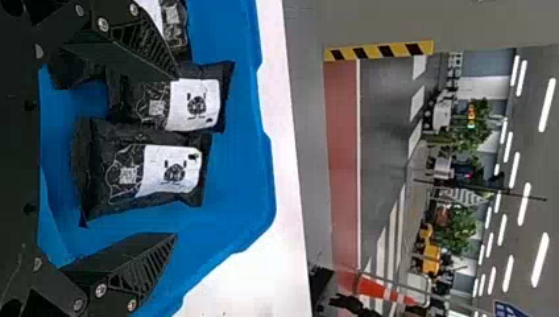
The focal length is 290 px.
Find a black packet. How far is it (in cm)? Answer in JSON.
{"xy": [139, 164], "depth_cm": 25.0}
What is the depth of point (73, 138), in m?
0.228
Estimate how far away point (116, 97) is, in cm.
25.5
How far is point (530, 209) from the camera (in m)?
6.595
